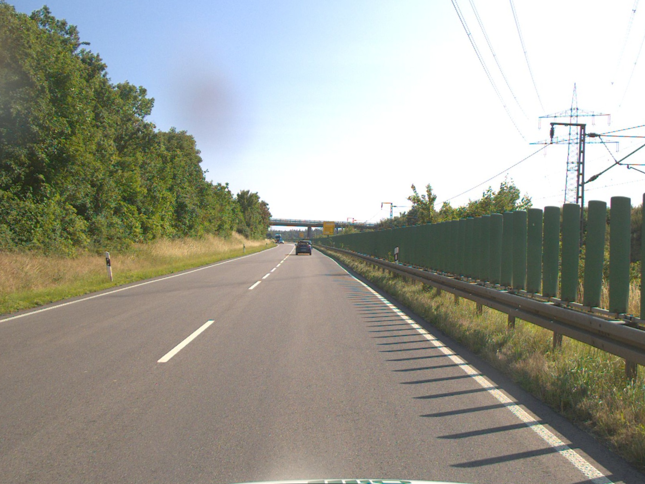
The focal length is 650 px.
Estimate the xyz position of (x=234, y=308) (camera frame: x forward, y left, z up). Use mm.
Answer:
(14440, 1965, -1401)

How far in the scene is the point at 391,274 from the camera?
26422 mm

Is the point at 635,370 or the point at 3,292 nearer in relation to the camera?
the point at 635,370

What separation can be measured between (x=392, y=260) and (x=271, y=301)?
374 inches

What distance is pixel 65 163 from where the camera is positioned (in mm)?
25061

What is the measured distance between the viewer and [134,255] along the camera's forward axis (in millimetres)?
35702

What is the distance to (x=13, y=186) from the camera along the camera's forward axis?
23.1 metres

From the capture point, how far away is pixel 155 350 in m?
8.89

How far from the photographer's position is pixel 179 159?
53.0 m

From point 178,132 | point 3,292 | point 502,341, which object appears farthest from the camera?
point 178,132

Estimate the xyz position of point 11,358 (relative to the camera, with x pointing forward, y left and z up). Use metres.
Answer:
(8.28, 3.94, -1.41)

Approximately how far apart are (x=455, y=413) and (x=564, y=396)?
3.97 ft

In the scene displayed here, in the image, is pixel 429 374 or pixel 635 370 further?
pixel 429 374

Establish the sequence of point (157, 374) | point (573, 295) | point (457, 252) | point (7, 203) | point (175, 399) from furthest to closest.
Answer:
point (7, 203) > point (457, 252) > point (573, 295) > point (157, 374) > point (175, 399)

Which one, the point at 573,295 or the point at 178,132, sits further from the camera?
the point at 178,132

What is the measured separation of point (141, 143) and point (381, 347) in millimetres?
33937

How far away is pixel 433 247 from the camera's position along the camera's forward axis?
17566mm

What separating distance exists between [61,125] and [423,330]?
57.8ft

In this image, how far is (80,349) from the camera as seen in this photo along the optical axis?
29.8ft

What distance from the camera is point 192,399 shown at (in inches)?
246

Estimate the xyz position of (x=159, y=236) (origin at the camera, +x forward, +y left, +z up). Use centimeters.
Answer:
(4520, 1128, 32)

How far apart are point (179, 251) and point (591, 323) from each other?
1626 inches

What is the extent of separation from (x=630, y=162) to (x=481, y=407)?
27468 millimetres
